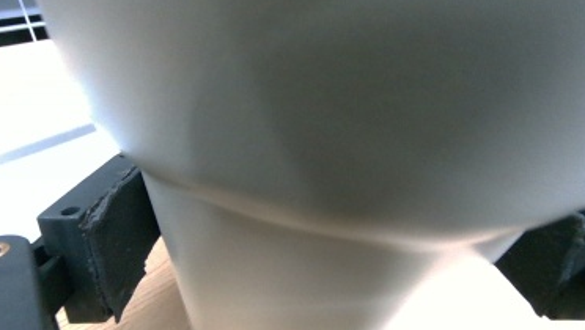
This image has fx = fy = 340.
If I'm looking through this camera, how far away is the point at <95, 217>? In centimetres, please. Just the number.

6.8

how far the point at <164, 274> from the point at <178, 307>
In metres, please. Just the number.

0.018

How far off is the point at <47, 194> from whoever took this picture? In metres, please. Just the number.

0.173

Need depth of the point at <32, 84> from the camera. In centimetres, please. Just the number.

27.1

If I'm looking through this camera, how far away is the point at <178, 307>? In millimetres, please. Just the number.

147

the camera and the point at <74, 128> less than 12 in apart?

yes

